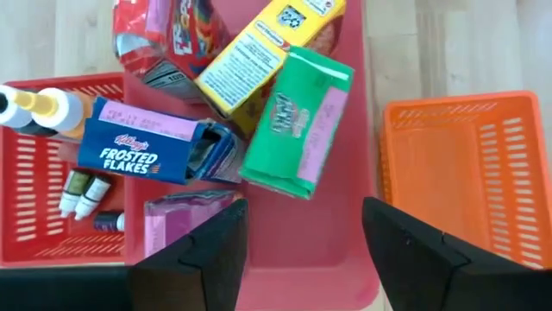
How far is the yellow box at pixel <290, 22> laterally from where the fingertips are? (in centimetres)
left by 0.2 cm
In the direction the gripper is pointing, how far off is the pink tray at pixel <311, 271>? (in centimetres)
roughly 10.8 cm
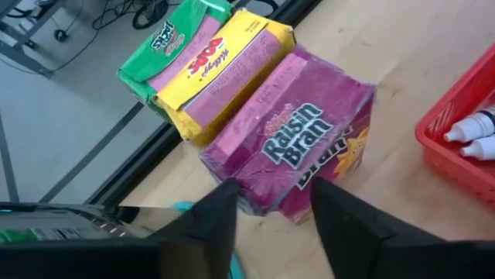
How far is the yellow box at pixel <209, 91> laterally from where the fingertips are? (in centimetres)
left by 2.8 cm
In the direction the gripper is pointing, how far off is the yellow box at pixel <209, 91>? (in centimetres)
roughly 1.5 cm
